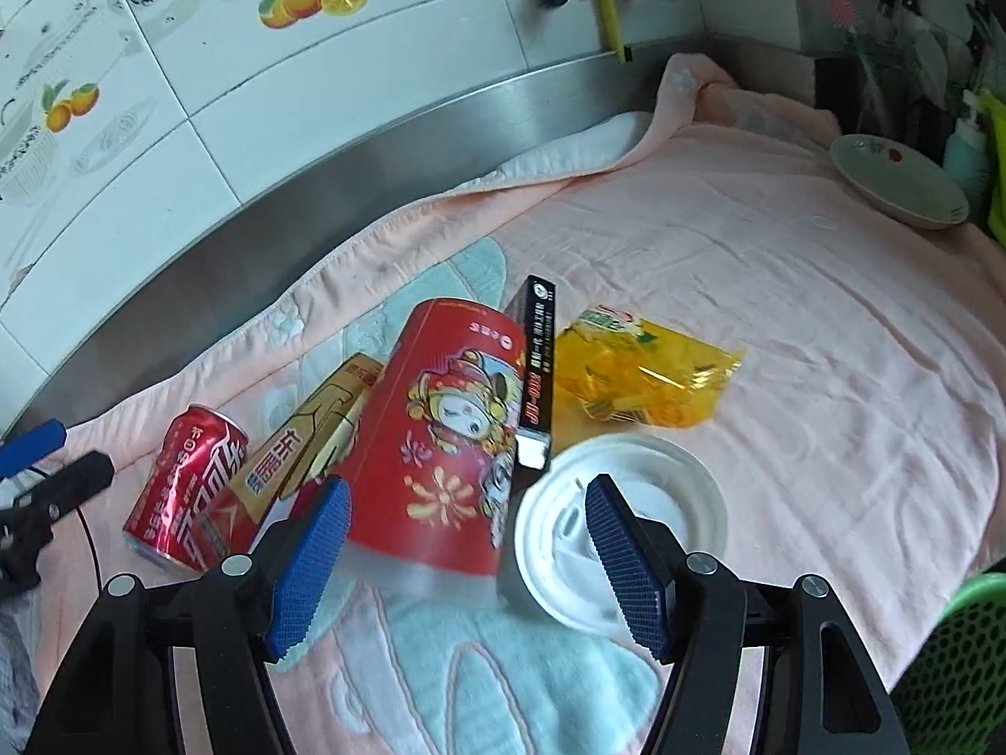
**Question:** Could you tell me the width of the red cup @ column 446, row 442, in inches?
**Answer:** My estimate is 2.4 inches.

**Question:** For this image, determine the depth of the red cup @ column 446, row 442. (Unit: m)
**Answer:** Estimated at 0.146 metres.

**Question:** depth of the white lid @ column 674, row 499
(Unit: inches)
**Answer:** The white lid @ column 674, row 499 sits about 7.1 inches away.

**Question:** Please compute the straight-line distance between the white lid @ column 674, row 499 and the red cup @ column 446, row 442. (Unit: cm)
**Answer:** My estimate is 11.8 centimetres.

